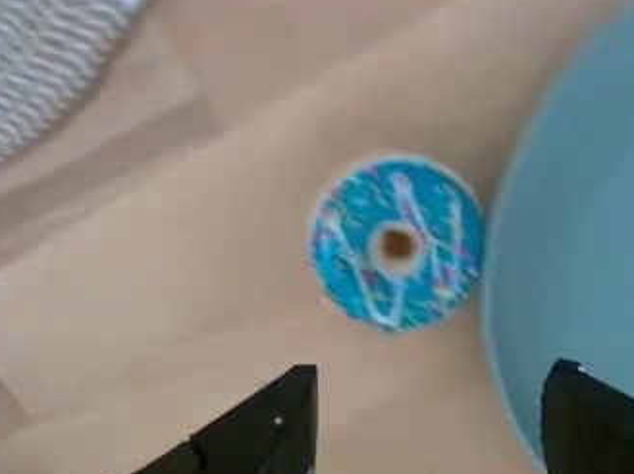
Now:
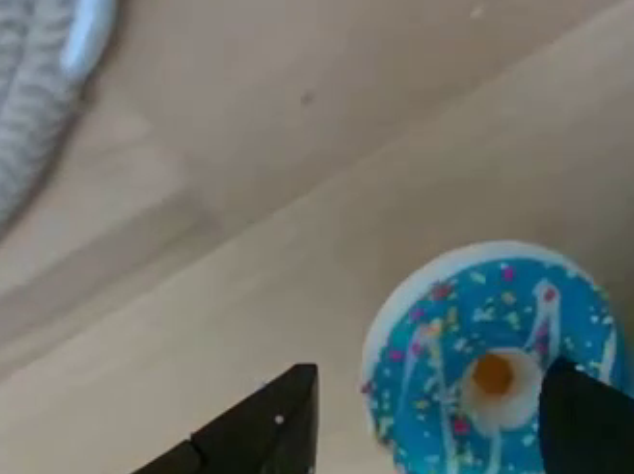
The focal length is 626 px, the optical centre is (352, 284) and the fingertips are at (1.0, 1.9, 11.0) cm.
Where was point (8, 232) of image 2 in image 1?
[71, 117]
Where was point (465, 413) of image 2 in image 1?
[374, 269]
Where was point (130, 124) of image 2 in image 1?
[162, 47]
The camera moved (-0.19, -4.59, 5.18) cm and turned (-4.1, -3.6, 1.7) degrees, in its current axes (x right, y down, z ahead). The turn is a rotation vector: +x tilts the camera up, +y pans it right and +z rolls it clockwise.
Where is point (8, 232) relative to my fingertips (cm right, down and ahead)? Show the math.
In image 1: (71, 117)
Lens distortion: small
Without the rotation = (71, 117) rotated by (4.1, 3.6, -1.7) degrees = (106, 81)
Shift in y = 81 − 232 = -151 px
Pixels from centre = 81 − 284 = -203 px
Depth = (focal length × move down − pixels from centre × move ahead) ÷ shift = (626 × (-4.59) − (-203) × 5.18) ÷ (-151) = (-2873.34 − (-1051.54)) ÷ (-151) = -1821.8 ÷ (-151) = 12.1 cm
Right of the camera = (x − centre x) × depth ÷ focal length = (8 − 352) × 12.1 ÷ 626 = -6.6 cm
Down from the camera = (y − centre y) × depth ÷ focal length = (232 − 284) × 12.1 ÷ 626 = -1.0 cm
From the fingertips = (right, down, depth) − fingertips = (-6.6, -1.0, 12.1) − (1.0, 1.9, 11.0) = (-7.6, -2.9, 1.1) cm
Would the fingertips close on that exact spot? no
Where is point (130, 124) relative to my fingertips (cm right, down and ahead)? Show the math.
In image 1: (162, 47)
Lens distortion: small
Without the rotation = (162, 47) rotated by (4.1, 3.6, -1.7) degrees = (192, 4)
Shift in y = 4 − 124 = -120 px
Pixels from centre = 4 − 284 = -280 px
Depth = (focal length × move down − pixels from centre × move ahead) ÷ shift = (626 × (-4.59) − (-280) × 5.18) ÷ (-120) = (-2873.34 − (-1450.4)) ÷ (-120) = -1422.94 ÷ (-120) = 11.9 cm
Right of the camera = (x − centre x) × depth ÷ focal length = (130 − 352) × 11.9 ÷ 626 = -4.2 cm
Down from the camera = (y − centre y) × depth ÷ focal length = (124 − 284) × 11.9 ÷ 626 = -3.0 cm
From the fingertips = (right, down, depth) − fingertips = (-4.2, -3.0, 11.9) − (1.0, 1.9, 11.0) = (-5.2, -4.9, 0.9) cm
Would the fingertips close on that exact spot? no
